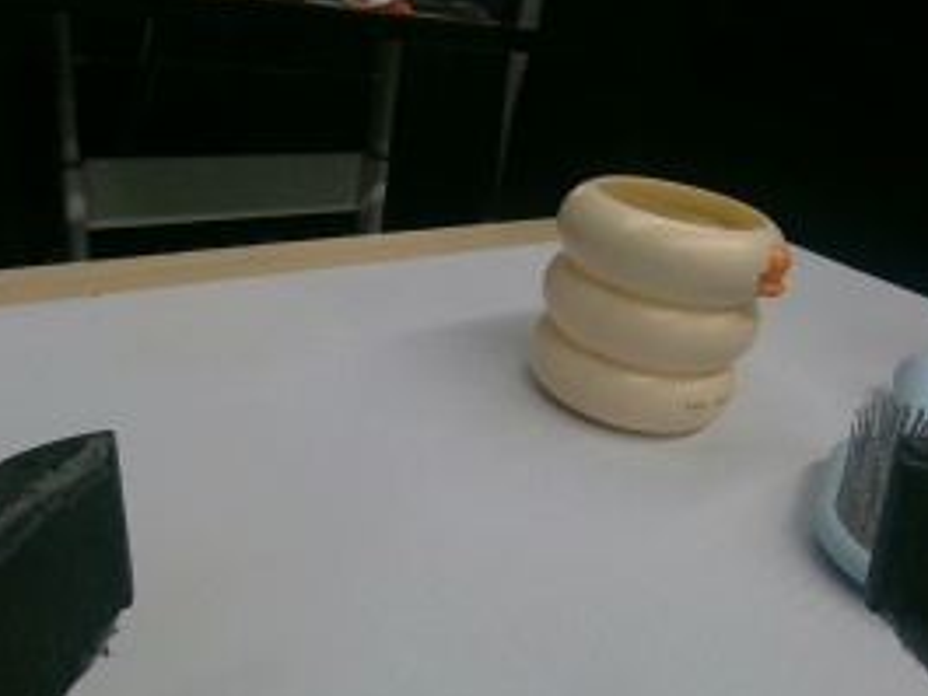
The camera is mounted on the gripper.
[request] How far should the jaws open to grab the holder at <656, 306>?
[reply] Maybe 9.8cm.
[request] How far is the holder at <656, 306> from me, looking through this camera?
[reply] That's 32.5cm.
